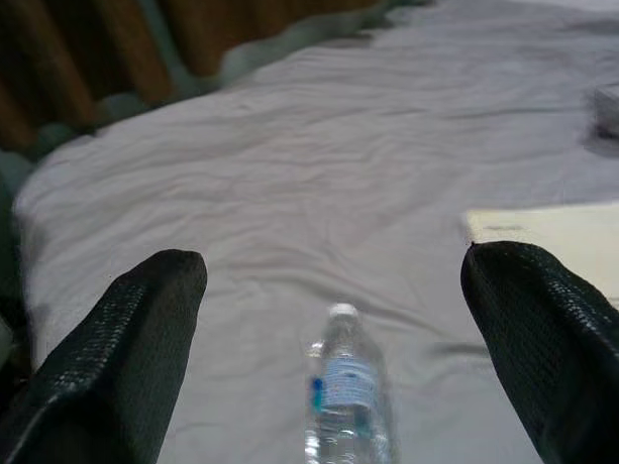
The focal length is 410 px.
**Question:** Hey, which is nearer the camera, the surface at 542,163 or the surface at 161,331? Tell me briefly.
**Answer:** The surface at 161,331 is the nearer one.

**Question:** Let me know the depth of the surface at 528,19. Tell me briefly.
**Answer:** Estimated at 97.9 cm.

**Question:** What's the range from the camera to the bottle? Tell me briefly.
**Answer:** That's 32.1 cm.

